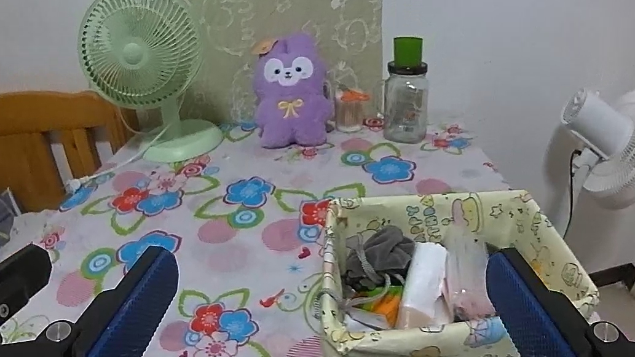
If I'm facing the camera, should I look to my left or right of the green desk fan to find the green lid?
Left
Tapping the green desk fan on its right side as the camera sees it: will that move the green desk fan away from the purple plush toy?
Yes
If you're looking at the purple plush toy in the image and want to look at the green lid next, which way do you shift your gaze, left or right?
Right
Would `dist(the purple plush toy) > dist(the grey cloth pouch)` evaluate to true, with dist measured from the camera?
Yes
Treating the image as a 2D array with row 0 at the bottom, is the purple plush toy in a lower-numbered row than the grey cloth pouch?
No
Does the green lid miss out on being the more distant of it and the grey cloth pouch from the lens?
No
